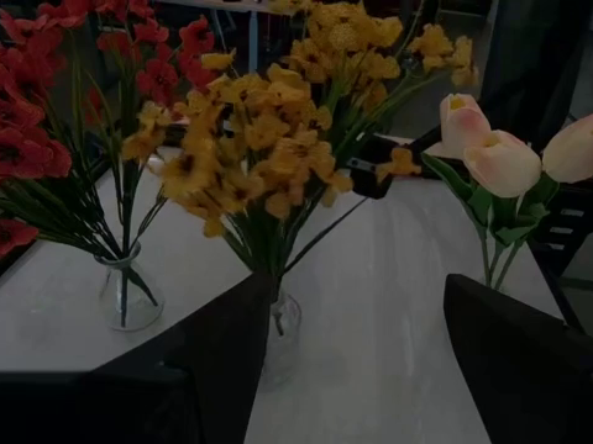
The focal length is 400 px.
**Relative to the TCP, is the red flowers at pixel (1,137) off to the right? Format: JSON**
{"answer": false}

